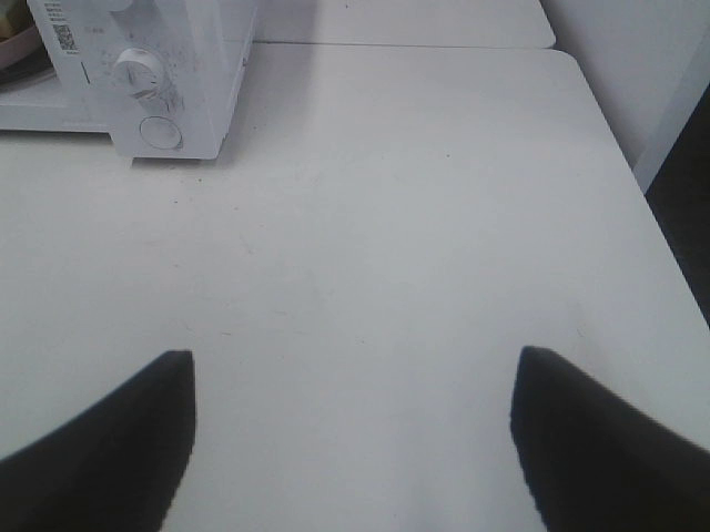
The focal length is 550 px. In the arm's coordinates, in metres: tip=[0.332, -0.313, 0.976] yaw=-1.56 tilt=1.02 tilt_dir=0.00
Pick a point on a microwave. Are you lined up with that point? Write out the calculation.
Microwave: at (146, 72)
Going straight down, the gripper lands: below the picture
Offset right in the picture ≈ -0.153 m
Offset up in the picture ≈ 0.321 m
Picture right, in the arm's axes = (cos(yaw), sin(yaw)) = (cos(-1.56), sin(-1.56)) = (0.011, -1.000)
Picture up, in the arm's axes = (-sin(yaw), cos(yaw)) = (1.000, 0.011)
Move = offset right × picture right + offset up × picture up = -0.153 × (0.011, -1.000) + 0.321 × (1.000, 0.011) = (0.319, 0.157) m
Target = tip + move = (0.332, -0.313) + (0.319, 0.157) = (0.651, -0.156) m
Length of the move = √(0.319² + 0.157²) = 0.356 m
Lined up (within 0.02 m)? 0.356 ≥ 0.02, so no
